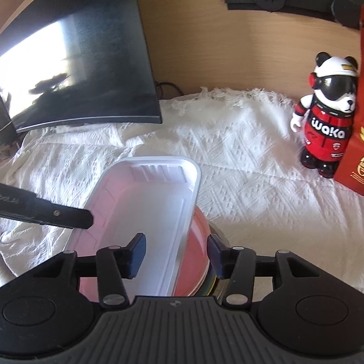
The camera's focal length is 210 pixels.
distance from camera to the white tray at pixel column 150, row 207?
182 mm
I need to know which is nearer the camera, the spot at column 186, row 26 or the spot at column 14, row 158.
the spot at column 186, row 26
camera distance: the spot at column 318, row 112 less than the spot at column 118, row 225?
no
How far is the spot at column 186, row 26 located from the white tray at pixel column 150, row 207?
407 mm
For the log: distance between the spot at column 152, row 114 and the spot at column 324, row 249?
414 mm
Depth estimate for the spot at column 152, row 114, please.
422 mm
